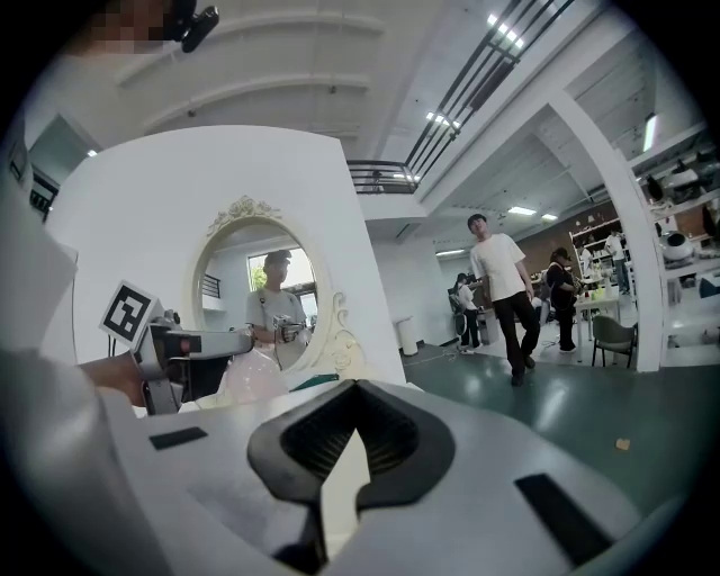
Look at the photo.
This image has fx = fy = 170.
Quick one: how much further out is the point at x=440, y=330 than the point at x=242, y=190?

2.99 meters

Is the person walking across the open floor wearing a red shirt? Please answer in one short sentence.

No, the person walking across the floor is wearing a white shirt.

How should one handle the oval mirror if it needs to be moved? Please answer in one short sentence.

Hold it firmly with both hands by the sturdy parts of its frame, avoiding pressure on the glass and the delicate carvings.

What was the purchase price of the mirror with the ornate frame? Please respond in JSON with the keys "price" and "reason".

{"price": null, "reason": "The purchase price of the mirror cannot be determined from the photo."}

